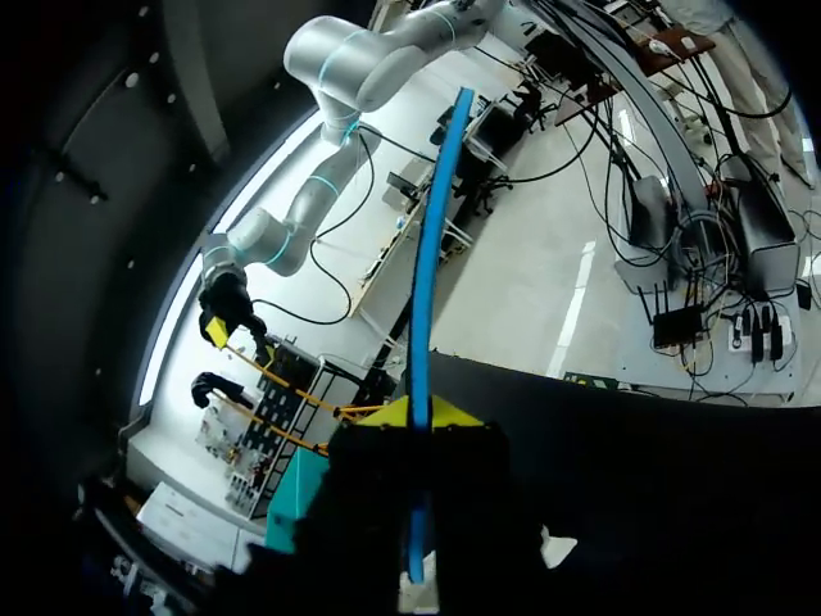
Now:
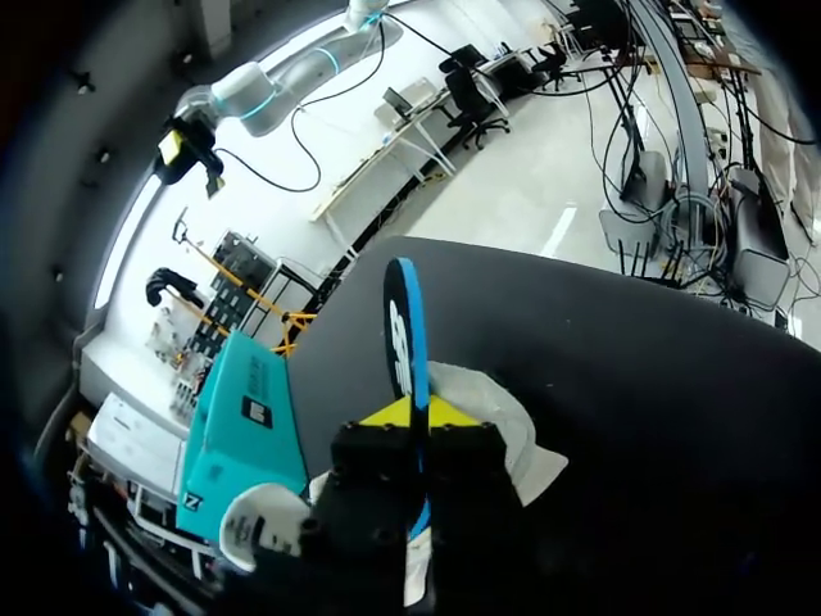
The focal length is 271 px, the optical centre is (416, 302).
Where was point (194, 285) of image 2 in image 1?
[240, 388]
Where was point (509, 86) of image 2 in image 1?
[499, 138]
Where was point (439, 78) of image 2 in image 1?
[433, 151]
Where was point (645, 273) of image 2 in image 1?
[669, 307]
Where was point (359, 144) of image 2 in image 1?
[376, 234]
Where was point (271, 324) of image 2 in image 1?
[322, 418]
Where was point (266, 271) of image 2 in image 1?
[310, 370]
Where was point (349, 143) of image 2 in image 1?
[366, 233]
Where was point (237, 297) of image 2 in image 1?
[285, 396]
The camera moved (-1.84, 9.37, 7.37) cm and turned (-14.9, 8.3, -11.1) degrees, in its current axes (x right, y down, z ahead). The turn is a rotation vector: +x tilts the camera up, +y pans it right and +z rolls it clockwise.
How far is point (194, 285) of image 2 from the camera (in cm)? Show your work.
In image 1: (240, 388)
Lens distortion: too large to triangulate
Depth by eye ≈ 186.3 cm
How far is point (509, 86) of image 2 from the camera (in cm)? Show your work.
In image 1: (499, 138)
Lens distortion: too large to triangulate
Depth by eye ≈ 279.2 cm
